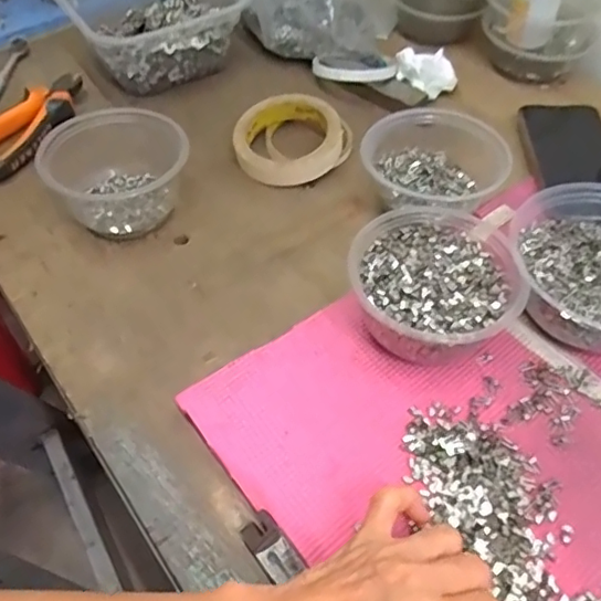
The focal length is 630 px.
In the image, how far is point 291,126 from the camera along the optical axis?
62.0 cm

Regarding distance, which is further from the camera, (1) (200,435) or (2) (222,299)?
(2) (222,299)

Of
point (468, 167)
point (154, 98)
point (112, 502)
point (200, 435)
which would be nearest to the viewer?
point (200, 435)

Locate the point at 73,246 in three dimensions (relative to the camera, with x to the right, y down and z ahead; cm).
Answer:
(-18.5, -4.4, 51.2)

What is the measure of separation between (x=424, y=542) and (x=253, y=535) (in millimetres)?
103

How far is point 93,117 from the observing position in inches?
20.71

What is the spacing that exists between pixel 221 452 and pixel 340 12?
503 millimetres

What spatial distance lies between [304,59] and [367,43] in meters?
0.069

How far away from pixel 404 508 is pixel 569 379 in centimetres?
16.8

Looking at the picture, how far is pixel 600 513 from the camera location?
14.72 inches

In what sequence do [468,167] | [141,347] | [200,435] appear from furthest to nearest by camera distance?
[468,167] → [141,347] → [200,435]

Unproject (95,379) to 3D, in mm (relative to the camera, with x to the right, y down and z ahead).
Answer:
(-144, 55, 440)

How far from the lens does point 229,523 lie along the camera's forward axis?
15.06 inches

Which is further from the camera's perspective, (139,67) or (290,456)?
(139,67)

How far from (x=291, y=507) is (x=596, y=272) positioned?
0.281m

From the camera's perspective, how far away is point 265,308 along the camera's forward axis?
48.5cm

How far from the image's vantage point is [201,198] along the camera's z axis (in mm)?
558

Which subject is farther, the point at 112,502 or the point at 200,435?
the point at 112,502

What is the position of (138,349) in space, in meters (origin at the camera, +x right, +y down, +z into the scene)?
(-0.117, 0.036, 0.454)

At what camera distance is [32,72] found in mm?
664

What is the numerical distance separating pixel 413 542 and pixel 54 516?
2.853 feet

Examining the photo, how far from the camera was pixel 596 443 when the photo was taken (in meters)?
0.401

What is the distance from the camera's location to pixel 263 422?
40.9 cm
